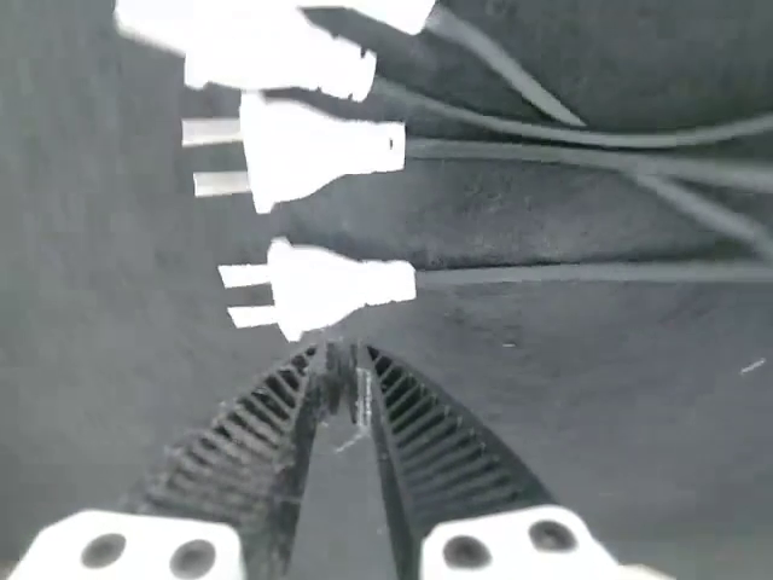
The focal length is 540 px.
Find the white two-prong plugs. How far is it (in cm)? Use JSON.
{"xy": [327, 288], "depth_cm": 15.6}
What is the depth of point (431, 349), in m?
0.17
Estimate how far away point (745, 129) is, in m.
0.14
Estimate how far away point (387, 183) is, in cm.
14.4
